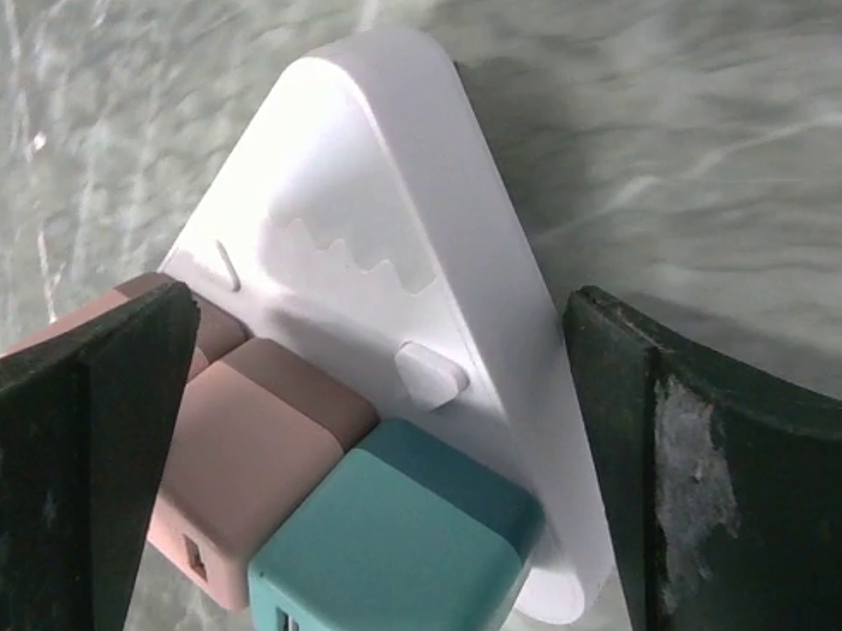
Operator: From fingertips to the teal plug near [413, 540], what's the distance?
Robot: About 0.050 meters.
